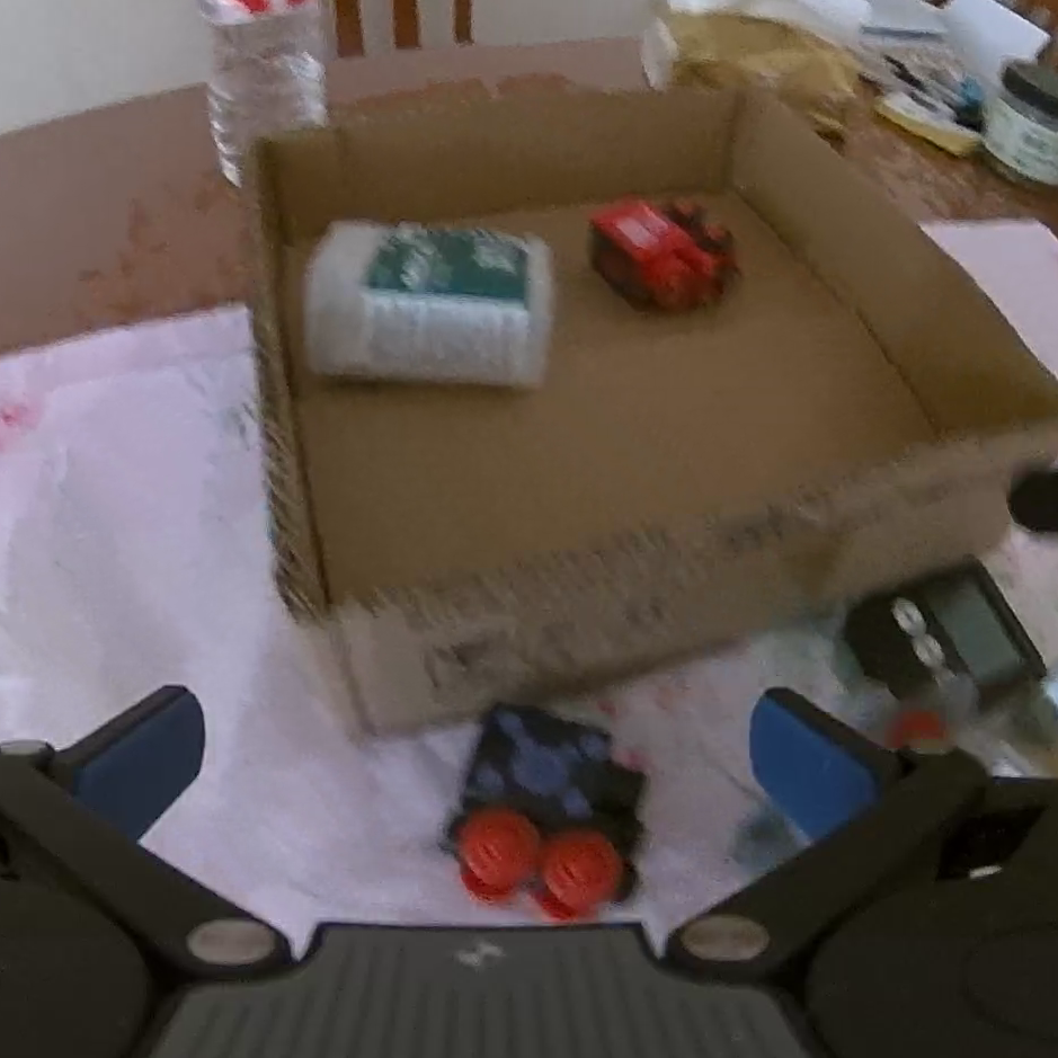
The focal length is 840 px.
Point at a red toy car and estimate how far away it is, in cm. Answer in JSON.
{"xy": [672, 259], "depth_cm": 32.9}
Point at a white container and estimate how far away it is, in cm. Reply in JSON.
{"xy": [446, 305], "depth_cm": 27.3}
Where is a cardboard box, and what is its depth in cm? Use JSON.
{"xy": [803, 443], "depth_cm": 29.6}
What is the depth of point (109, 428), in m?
0.316
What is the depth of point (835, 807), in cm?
10.4
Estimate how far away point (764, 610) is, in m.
0.243
